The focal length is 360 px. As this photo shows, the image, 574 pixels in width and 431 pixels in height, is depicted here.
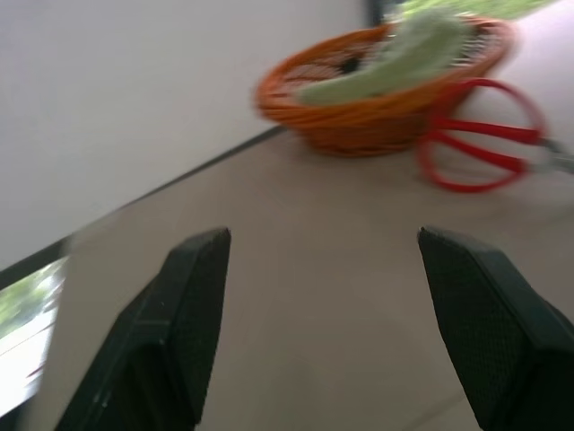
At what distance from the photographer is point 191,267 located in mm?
71

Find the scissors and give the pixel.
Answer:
(484, 135)

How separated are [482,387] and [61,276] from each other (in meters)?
0.417

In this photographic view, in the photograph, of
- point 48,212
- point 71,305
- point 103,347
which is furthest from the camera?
point 48,212

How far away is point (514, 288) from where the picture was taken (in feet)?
0.216

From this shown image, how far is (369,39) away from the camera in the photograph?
46.2 centimetres

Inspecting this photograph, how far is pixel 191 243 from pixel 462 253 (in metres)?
0.061

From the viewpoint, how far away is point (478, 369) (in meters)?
0.072

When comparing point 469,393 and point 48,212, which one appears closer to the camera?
point 469,393

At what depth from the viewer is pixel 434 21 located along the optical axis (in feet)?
1.181

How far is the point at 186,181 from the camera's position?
45.2cm

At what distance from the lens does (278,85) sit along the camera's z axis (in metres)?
0.414

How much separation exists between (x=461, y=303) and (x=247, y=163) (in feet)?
1.217

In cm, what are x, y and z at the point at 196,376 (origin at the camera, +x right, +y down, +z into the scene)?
(-1.8, 3.1, 6.8)

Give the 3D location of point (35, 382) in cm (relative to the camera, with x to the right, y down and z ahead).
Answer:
(-19.2, 12.7, 26.6)

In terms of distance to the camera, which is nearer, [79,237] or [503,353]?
[503,353]

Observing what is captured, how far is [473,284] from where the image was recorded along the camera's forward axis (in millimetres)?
73

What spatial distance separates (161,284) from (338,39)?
491 millimetres
